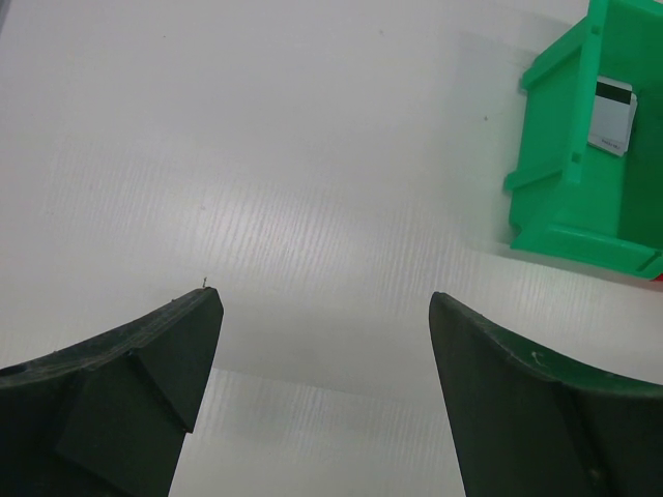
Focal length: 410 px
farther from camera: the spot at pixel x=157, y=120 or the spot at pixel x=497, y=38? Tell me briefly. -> That would be the spot at pixel x=497, y=38.
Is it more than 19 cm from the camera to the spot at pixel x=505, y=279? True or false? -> true
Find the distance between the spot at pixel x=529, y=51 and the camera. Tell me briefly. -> 34.3 cm or so.
